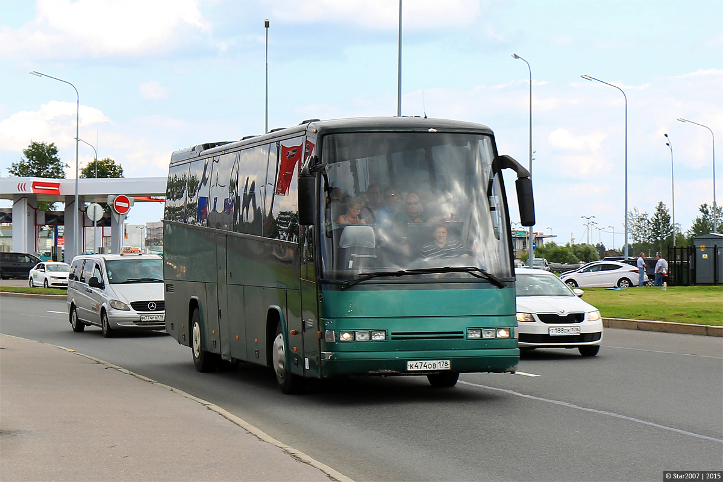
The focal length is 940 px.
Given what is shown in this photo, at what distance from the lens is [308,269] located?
10156mm

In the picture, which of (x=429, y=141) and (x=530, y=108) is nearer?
(x=429, y=141)

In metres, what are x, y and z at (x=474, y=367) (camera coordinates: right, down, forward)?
(1.21, 1.36, 10.09)

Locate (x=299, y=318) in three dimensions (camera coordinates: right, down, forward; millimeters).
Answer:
(-694, 862, 10469)

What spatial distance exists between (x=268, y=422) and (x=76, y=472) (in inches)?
125

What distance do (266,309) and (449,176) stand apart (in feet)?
9.58

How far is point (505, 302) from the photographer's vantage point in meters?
10.2

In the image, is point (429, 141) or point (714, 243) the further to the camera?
point (714, 243)

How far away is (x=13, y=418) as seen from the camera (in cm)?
839

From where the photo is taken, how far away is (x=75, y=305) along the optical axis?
902 inches

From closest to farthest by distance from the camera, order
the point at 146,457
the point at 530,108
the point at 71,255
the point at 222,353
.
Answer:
the point at 146,457 → the point at 222,353 → the point at 530,108 → the point at 71,255

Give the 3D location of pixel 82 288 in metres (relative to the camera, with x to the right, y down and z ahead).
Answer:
(-6.64, 1.13, 22.42)

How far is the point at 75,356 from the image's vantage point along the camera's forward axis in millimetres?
15016

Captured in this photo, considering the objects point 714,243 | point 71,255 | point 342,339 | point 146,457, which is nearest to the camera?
point 146,457

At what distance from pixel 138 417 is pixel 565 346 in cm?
867

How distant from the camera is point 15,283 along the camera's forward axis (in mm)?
56781

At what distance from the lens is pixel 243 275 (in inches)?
483

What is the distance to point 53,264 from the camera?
1905 inches

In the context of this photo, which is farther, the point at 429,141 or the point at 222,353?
the point at 222,353

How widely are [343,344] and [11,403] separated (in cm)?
336

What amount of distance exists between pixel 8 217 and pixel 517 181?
76541 mm

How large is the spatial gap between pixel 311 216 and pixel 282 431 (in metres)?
2.31

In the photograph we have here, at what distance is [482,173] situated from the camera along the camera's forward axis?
10398mm
